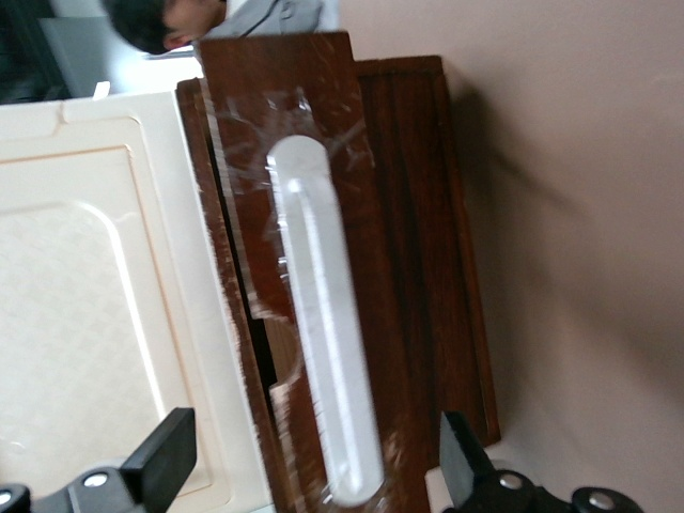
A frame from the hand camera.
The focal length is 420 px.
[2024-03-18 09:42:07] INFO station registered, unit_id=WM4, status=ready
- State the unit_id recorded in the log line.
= The unit_id in the log line is WM4.
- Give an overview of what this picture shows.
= A dark reddish-brown wooden piece of furniture with a long whitish bar on its front stands between a cream-colored panel and a plain pinkish-beige wall. Black gripper fingers reach in from the bottom edge, and part of a person with dark hair is visible at the top.
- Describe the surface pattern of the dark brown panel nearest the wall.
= It has a wood-grain pattern with darker streaks running along its length.
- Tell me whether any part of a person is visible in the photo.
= Yes, part of a person with dark hair can be seen at the top.
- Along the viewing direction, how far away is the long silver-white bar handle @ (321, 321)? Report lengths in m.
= 0.225
